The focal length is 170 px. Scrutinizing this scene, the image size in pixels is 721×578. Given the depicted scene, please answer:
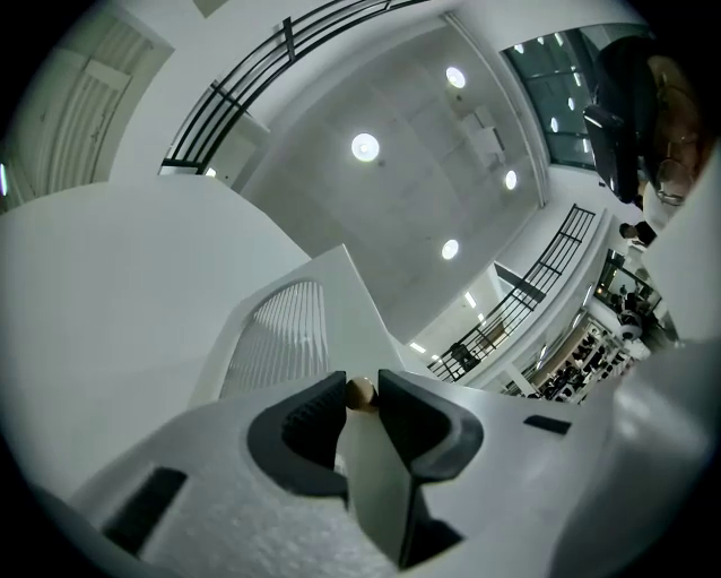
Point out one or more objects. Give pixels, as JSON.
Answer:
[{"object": "louvred panel", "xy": [276, 341]}]

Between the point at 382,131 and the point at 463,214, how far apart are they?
324.6 centimetres

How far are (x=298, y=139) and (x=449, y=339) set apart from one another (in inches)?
310.34

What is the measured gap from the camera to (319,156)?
3.182m

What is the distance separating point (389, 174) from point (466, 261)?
146.76 inches

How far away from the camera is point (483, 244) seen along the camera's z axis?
4.977m

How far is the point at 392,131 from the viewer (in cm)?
311.9

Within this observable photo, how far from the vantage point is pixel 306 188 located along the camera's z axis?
3.524m

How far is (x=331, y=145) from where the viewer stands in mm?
3095

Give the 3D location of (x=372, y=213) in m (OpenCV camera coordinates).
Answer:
(0.303, -1.947, 4.148)

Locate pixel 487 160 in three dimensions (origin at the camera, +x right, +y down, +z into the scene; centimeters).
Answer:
(374.0, -380.1, 359.1)

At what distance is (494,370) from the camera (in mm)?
3044

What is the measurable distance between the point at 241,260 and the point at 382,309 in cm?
519.2

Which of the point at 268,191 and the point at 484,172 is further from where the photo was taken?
the point at 484,172

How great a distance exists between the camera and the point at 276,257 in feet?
4.077

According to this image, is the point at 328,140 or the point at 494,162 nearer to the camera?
the point at 328,140

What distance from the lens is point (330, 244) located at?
438.2cm

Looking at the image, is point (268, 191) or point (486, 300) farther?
point (486, 300)
